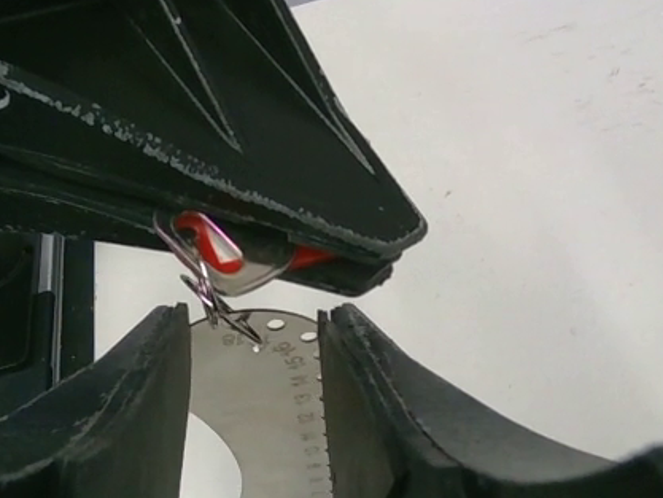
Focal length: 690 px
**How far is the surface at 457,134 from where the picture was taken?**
Approximately 55.5 cm

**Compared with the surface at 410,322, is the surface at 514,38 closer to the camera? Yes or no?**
No

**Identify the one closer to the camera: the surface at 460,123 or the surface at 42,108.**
The surface at 42,108

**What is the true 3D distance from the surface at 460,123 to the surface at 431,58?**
Approximately 8.8 cm

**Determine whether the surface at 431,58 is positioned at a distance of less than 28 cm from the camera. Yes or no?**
No

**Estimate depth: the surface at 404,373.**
Approximately 10.3 cm

